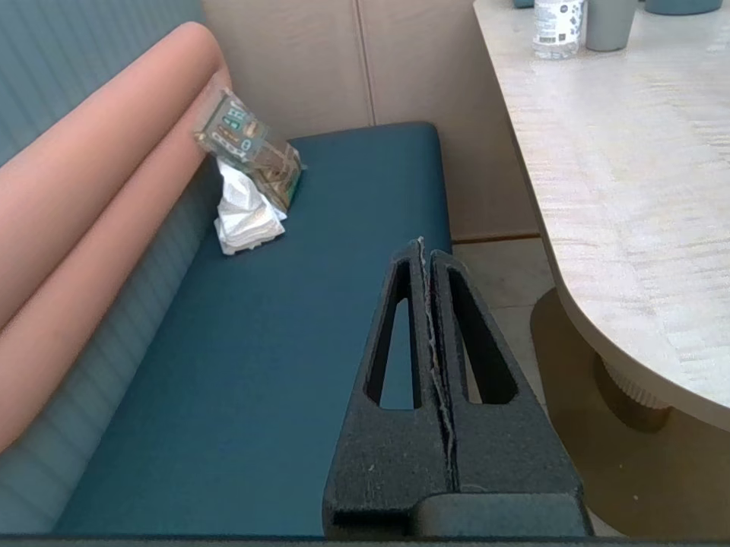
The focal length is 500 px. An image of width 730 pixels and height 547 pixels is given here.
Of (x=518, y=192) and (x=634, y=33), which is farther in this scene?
(x=518, y=192)

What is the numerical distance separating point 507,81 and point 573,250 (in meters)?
0.411

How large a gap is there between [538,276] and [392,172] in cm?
64.3

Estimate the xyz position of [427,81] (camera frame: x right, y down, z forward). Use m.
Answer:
(0.183, -0.550, 1.396)

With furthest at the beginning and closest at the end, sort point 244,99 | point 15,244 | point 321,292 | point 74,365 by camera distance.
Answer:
point 244,99 → point 321,292 → point 74,365 → point 15,244

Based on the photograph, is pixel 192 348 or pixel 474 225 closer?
pixel 192 348

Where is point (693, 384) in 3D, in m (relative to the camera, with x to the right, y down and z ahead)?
(0.202, 0.068, 0.289)

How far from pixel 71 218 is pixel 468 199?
1233 millimetres

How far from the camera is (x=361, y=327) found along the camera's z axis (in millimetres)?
808

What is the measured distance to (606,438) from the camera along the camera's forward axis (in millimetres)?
1045

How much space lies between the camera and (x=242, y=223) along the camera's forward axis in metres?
1.038

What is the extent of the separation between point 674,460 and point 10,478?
1.152 metres

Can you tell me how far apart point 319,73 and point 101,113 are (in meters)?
0.769

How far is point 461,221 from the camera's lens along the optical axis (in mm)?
1690

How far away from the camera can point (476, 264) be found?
162.0cm

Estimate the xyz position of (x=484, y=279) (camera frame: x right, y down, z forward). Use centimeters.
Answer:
(38.9, 2.0, 155.7)

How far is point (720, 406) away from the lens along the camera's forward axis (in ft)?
0.909

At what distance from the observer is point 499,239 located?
170.5 cm

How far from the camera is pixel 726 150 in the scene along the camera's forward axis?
1.576 feet

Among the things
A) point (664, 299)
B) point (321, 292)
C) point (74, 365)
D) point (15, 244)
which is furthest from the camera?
point (321, 292)

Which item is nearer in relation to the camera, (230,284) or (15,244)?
(15,244)

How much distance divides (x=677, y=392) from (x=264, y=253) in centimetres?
83.6

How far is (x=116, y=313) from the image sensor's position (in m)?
0.809
